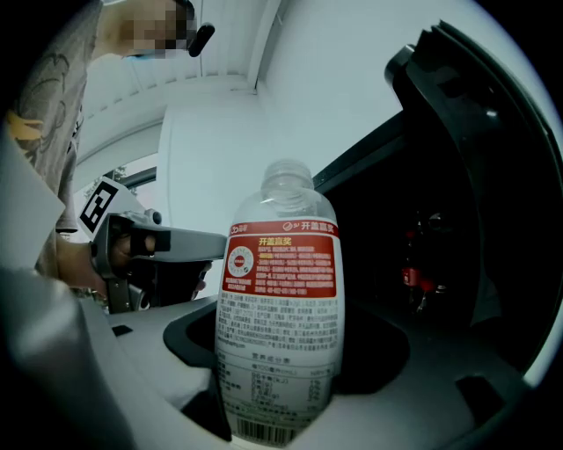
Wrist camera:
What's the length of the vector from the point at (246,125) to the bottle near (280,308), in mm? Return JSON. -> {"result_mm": 1367}
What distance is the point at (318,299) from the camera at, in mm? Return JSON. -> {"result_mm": 59}
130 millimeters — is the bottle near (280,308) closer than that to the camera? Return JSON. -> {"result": true}
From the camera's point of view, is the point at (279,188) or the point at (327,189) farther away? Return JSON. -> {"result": "point at (327,189)"}
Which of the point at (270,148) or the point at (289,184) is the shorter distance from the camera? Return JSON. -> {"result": "point at (289,184)"}
